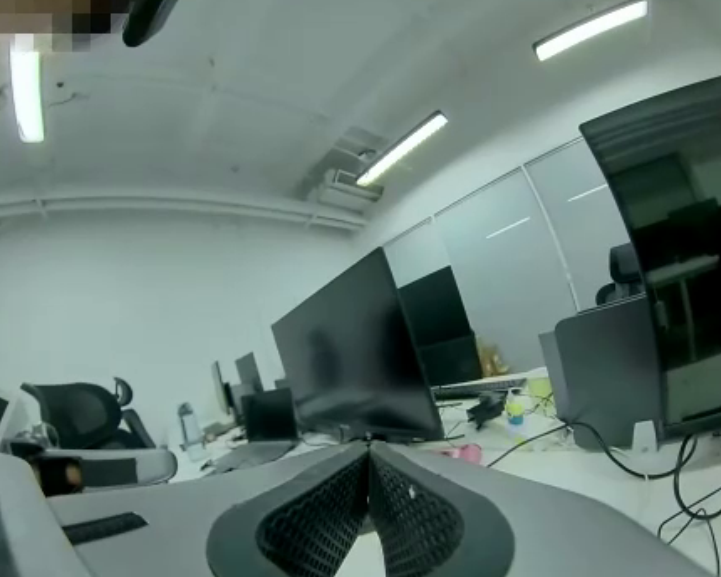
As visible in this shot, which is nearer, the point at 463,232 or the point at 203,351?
the point at 203,351

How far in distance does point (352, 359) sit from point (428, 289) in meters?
0.38

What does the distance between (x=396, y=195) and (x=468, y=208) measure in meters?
1.09

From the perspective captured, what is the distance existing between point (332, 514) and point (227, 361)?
8.562ft

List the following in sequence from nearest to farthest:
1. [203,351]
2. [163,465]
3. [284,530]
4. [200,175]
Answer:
1. [284,530]
2. [163,465]
3. [203,351]
4. [200,175]

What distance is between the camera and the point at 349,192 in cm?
336.8

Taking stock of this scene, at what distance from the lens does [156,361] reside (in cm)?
184.0

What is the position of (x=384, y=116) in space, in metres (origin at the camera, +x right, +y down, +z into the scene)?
(0.280, -2.126, 2.857)

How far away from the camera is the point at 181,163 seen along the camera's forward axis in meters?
2.35

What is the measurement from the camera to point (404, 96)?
2.60 m

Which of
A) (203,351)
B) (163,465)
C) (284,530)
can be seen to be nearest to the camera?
(284,530)

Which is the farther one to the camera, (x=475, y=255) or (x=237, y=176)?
(x=237, y=176)

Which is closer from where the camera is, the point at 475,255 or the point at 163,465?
the point at 163,465

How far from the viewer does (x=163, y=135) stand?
1949 millimetres

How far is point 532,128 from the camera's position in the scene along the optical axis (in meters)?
2.14

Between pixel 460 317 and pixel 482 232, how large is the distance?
2283 mm

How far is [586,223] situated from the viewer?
1.87m

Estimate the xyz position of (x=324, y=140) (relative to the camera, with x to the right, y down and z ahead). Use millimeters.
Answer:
(-436, -1792, 2869)

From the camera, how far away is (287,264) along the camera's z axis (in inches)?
123.14

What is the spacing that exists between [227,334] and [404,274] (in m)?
2.29

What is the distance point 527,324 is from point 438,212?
1.66 metres

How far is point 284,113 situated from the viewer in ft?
7.60

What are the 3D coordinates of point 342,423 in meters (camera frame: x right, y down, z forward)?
(-0.048, 0.351, 0.600)
